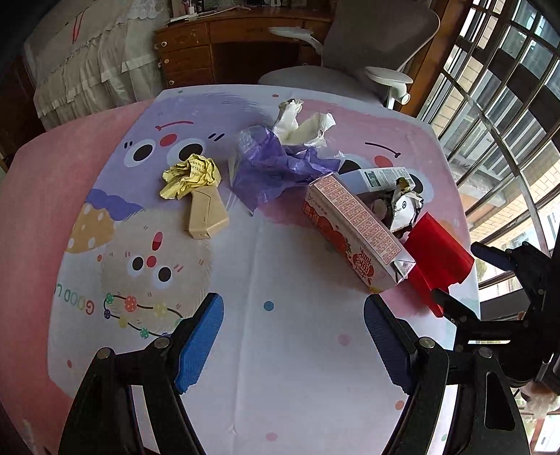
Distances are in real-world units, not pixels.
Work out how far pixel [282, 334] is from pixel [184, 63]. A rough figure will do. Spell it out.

One hundred fifty centimetres

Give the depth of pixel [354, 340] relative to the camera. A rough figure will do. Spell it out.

Twenty-one centimetres

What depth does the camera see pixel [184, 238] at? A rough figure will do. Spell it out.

Twenty-six centimetres

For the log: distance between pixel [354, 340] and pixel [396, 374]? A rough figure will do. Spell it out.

Sixteen centimetres

